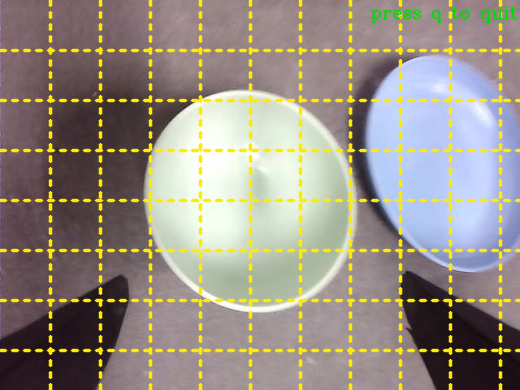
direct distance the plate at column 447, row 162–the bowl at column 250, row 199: 205 millimetres
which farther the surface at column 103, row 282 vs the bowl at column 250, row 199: the bowl at column 250, row 199
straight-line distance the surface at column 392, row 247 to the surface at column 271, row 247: 118 millimetres
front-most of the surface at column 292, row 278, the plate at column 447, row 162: the surface at column 292, row 278
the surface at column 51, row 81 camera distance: 246 millimetres
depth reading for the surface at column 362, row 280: 306 millimetres
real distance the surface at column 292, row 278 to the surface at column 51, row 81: 206 millimetres
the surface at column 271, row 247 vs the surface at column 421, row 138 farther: the surface at column 421, row 138
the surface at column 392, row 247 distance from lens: 323 millimetres
